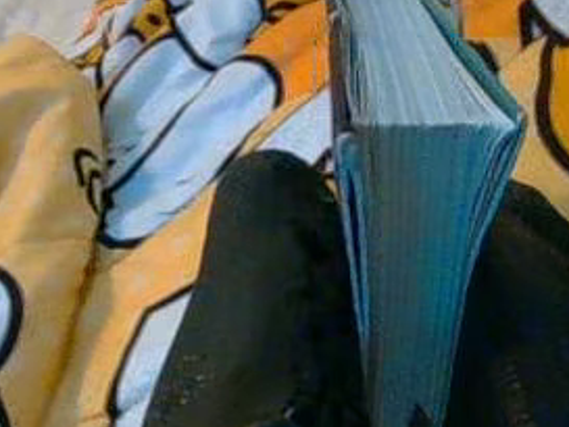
From the lens, the spot at (x=69, y=140) is about 476 millimetres away.
Of the spot at (x=32, y=67) and the spot at (x=55, y=403), the lower depth value goes to the spot at (x=55, y=403).
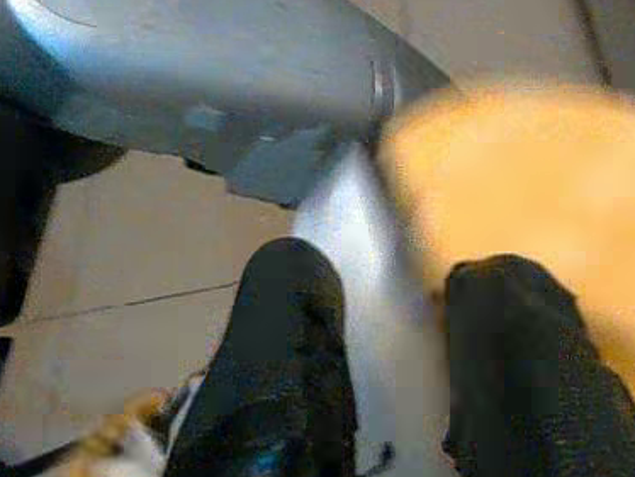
From the lens, the spot at (x=328, y=308) is about 86 millimetres away.
Of the spot at (x=297, y=50) and the spot at (x=301, y=326), the lower depth value goes to the spot at (x=301, y=326).
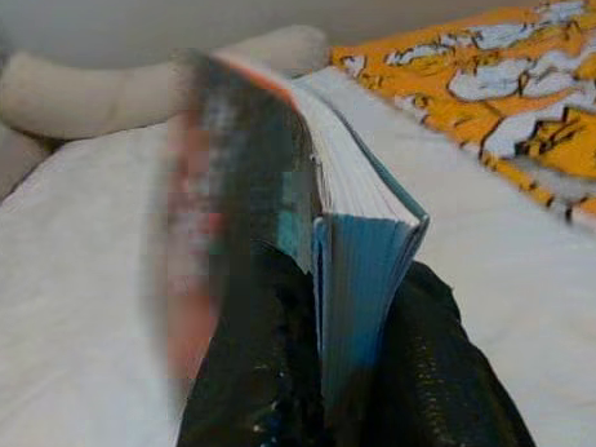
From the lens, the spot at (x=93, y=253) is about 631 millimetres away.
Of the spot at (x=334, y=293) and the spot at (x=537, y=52), the lower depth value goes to the spot at (x=334, y=293).
